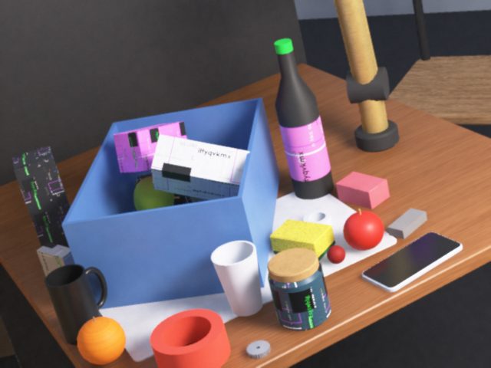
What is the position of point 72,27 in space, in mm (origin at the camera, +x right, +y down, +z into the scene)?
(-382, -345, 2247)

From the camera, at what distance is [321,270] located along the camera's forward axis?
1523mm

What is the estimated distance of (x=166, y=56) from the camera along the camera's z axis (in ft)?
7.79

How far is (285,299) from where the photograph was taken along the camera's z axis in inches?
59.54

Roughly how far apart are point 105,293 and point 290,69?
20.07 inches

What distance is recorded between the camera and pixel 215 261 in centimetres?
159.2

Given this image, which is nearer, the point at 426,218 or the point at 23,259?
the point at 426,218

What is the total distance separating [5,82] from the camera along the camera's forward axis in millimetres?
2214

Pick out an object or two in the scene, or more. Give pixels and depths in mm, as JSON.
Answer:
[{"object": "block", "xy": [407, 223], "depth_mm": 1713}]

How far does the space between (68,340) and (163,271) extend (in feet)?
0.62

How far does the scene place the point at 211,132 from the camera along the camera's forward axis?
1979 millimetres

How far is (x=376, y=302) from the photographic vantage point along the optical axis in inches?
61.52

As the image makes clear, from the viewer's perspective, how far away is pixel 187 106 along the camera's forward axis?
2.44m

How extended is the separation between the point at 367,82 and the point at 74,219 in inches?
25.24

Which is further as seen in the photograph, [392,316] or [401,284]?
[392,316]

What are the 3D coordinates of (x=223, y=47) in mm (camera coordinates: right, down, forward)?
(-52, -328, 2437)

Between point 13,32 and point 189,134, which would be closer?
point 189,134

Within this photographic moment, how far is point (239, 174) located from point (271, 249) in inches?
5.92
